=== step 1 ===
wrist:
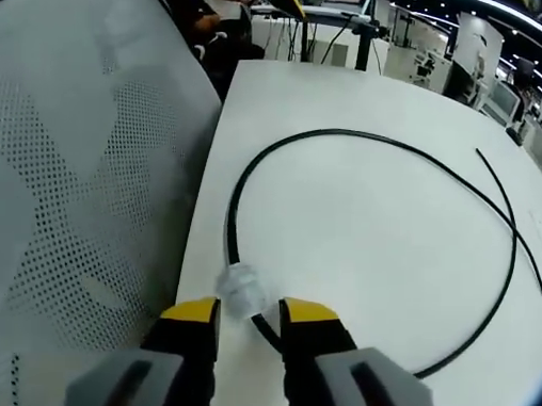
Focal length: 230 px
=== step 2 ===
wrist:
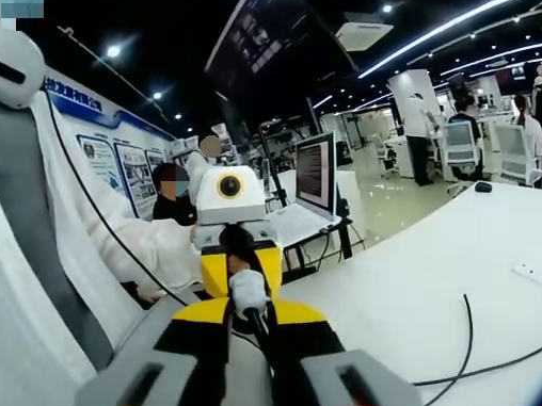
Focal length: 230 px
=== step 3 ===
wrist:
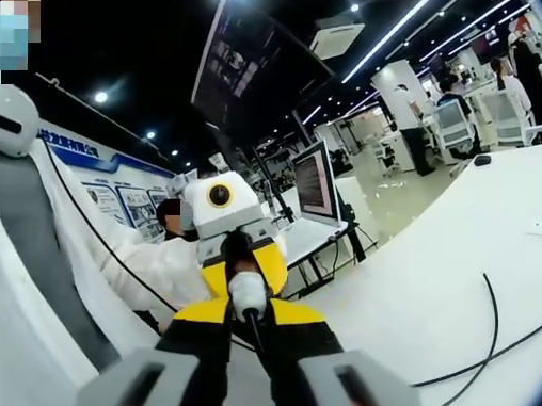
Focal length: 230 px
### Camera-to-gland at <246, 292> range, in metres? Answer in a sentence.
It's about 0.116 meters away.

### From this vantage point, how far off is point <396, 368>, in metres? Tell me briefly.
Roughly 0.250 meters from the viewpoint.

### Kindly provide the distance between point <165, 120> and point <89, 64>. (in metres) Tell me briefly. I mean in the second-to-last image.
Looks like 2.314 meters.

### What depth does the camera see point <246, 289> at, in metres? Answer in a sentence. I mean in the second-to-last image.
I'd estimate 0.122 meters.

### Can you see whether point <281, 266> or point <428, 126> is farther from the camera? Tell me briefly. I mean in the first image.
point <428, 126>

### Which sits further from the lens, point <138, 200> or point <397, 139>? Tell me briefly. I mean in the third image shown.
Probably point <397, 139>.

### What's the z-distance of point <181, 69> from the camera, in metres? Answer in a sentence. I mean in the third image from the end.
Point <181, 69> sits about 0.223 meters away.

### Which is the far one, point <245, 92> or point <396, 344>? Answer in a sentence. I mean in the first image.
I'd go with point <245, 92>.

